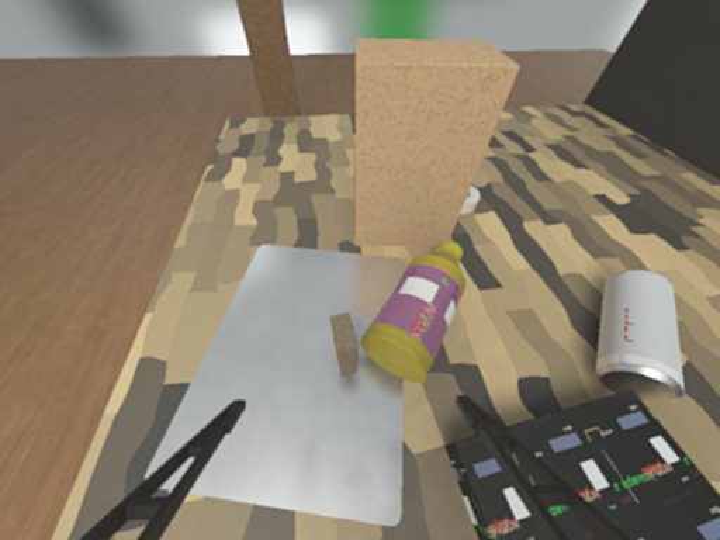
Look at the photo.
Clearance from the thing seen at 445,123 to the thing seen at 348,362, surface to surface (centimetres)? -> 14.2
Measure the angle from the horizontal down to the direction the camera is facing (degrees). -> 52
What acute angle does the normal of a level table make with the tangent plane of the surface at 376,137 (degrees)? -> 0
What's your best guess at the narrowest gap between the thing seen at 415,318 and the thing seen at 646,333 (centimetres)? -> 13.6
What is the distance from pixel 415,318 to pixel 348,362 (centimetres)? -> 7.0
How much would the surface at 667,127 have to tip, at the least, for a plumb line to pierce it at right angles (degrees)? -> 90
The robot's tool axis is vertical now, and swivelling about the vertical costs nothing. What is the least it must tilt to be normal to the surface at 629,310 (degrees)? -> 47
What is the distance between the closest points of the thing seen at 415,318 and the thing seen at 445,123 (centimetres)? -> 3.2
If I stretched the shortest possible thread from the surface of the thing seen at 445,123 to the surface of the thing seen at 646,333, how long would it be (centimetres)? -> 18.2
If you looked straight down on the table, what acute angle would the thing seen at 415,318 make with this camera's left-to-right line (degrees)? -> 58
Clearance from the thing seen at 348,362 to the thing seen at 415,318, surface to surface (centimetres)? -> 0.7
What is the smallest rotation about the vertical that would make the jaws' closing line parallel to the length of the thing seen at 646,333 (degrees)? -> 54
